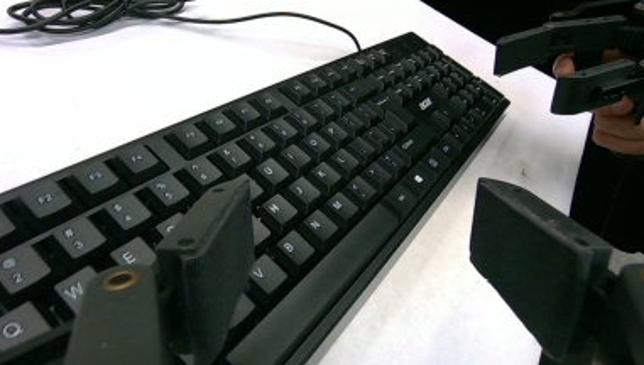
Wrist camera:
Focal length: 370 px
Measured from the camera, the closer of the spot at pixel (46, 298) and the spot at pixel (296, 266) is the spot at pixel (46, 298).
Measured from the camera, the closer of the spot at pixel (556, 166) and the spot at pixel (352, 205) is the spot at pixel (352, 205).
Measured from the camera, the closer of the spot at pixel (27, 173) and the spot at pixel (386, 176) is the spot at pixel (27, 173).
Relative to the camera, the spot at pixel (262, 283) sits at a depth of 152mm.
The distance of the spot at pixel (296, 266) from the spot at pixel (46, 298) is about 90mm.
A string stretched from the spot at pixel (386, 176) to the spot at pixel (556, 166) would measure 214mm.
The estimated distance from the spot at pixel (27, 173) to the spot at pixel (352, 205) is 155mm.
